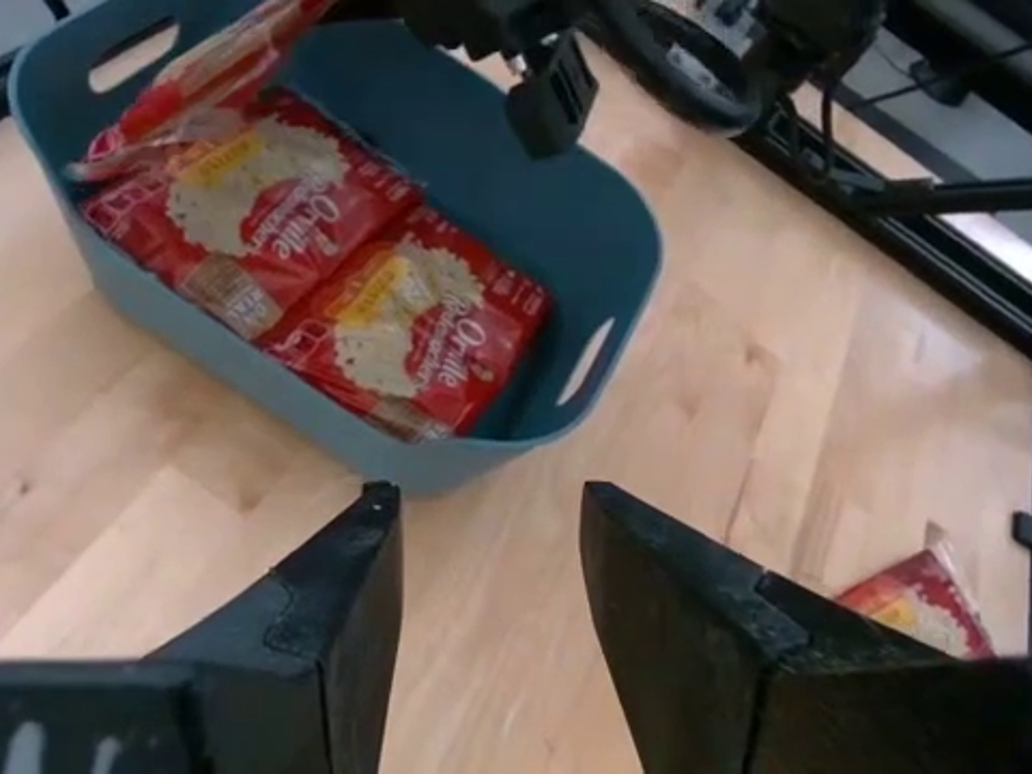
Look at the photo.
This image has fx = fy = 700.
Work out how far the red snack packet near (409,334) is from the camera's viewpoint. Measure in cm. about 35.1 cm
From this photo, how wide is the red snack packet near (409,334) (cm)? about 10.2 cm
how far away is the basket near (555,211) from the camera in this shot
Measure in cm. about 37.9 cm
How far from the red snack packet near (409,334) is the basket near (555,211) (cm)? about 10.8 cm
